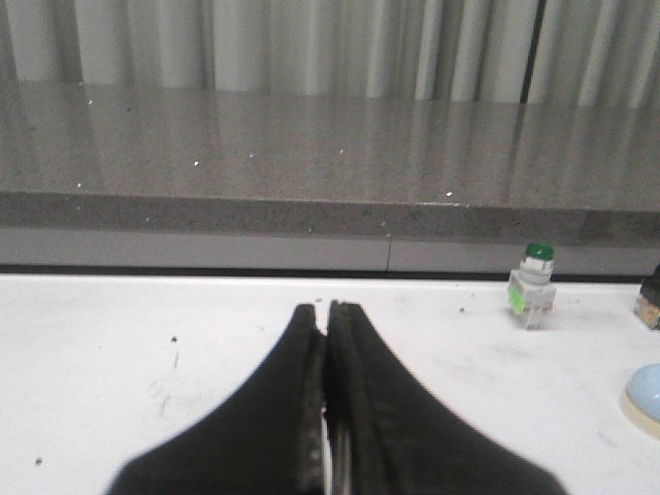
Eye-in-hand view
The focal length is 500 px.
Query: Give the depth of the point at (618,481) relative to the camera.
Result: 333 mm or so.
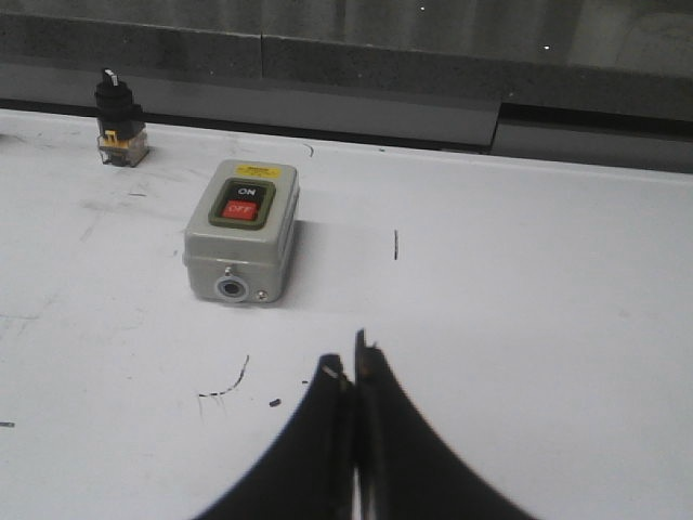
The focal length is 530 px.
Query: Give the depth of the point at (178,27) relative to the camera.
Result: 473 mm or so.
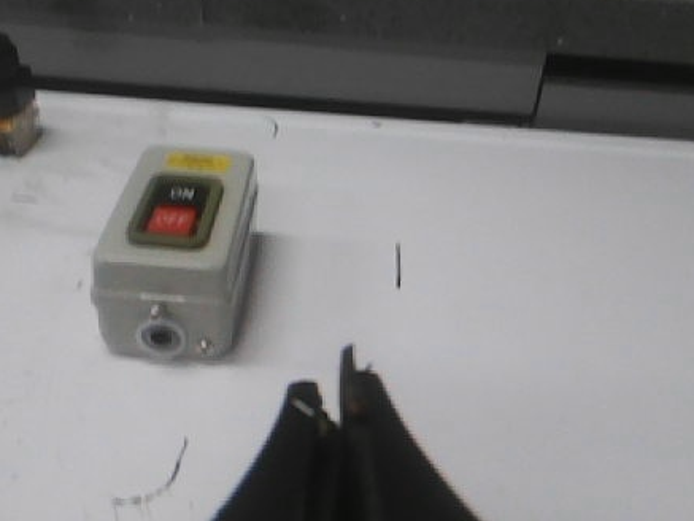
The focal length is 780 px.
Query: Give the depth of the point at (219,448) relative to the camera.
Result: 302 mm or so.
